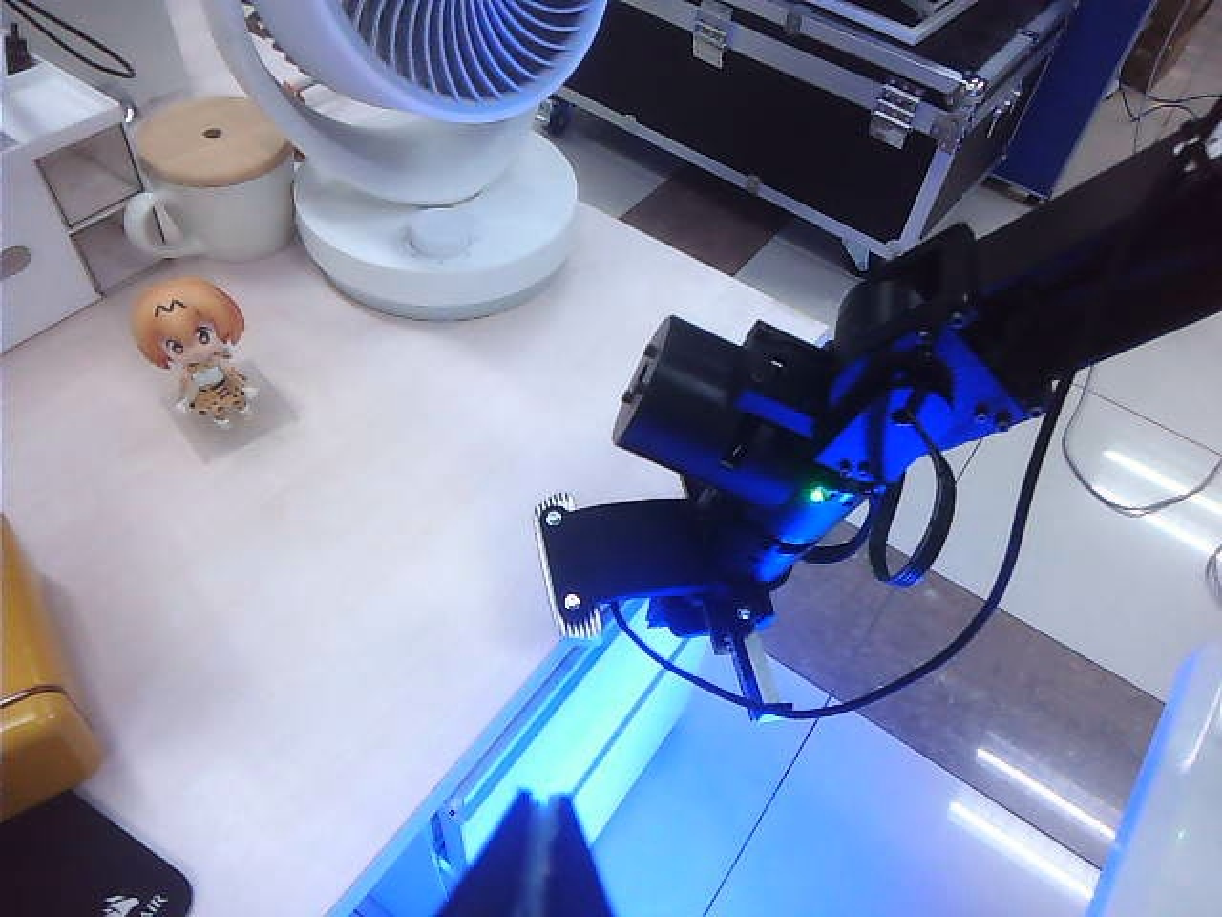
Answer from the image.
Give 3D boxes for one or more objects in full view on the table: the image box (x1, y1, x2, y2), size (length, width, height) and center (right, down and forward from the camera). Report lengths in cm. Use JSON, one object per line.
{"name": "orange-haired anime figurine", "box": [132, 277, 258, 428], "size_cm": [5.2, 4.0, 9.7], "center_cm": [-23.9, -5.3, 51.8]}

